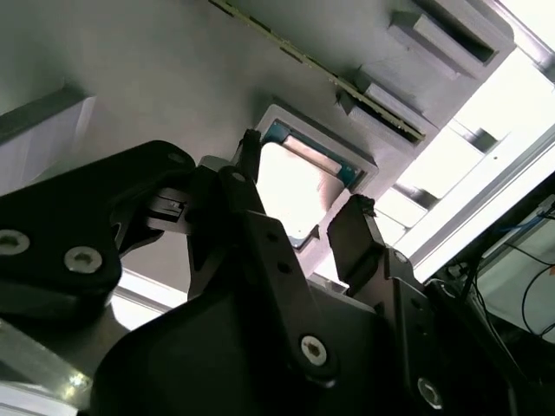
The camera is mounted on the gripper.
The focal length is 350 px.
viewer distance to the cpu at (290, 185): 15.8 cm
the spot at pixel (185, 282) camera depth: 21.5 cm
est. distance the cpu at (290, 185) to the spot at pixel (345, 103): 4.3 cm
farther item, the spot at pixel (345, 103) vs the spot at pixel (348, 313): The spot at pixel (345, 103)
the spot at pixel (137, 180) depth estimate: 9.0 cm
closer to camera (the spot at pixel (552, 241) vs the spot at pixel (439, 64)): The spot at pixel (439, 64)
